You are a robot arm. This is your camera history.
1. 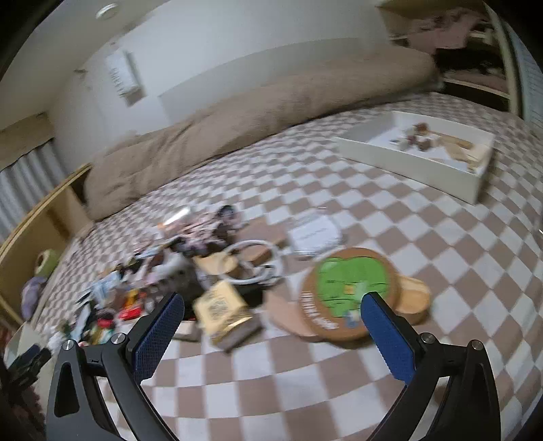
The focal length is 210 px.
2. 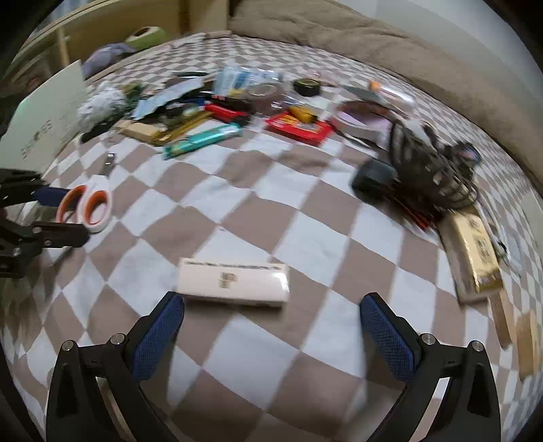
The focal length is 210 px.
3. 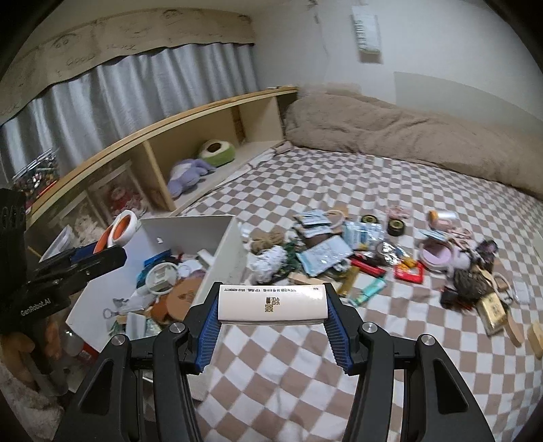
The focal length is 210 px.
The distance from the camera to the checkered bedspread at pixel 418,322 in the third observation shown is 267 mm.
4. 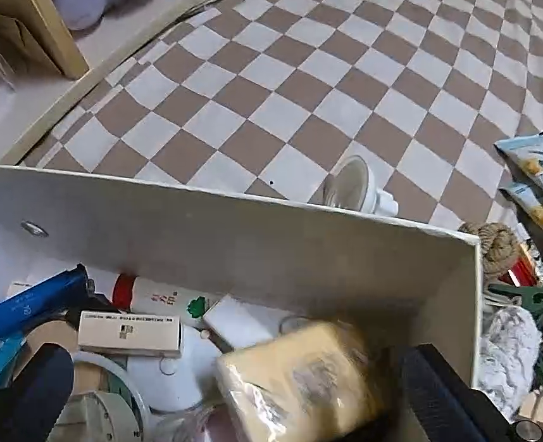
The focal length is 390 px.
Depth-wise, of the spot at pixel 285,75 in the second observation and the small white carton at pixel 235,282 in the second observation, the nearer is the small white carton at pixel 235,282 in the second observation.
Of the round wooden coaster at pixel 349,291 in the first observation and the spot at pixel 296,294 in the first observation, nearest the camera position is the round wooden coaster at pixel 349,291 in the first observation.
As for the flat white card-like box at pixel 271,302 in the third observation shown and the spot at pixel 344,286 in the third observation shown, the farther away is the spot at pixel 344,286 in the third observation shown.
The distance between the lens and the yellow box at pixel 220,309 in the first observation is 212 mm.
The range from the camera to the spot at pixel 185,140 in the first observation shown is 772 mm.
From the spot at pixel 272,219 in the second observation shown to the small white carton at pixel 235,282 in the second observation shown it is 55 mm.
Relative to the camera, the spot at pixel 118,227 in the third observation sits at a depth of 160 mm.
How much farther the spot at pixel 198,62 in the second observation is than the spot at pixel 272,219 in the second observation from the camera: 218 mm.
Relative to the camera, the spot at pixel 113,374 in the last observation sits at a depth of 181 mm.
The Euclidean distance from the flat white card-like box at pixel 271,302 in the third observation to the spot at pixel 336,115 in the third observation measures 984 mm.
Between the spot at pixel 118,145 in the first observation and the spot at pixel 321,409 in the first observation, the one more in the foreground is the spot at pixel 321,409 in the first observation.
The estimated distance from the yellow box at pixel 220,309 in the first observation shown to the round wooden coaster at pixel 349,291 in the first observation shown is 134 mm.
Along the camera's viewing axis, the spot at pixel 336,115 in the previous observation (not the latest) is 833 mm out.
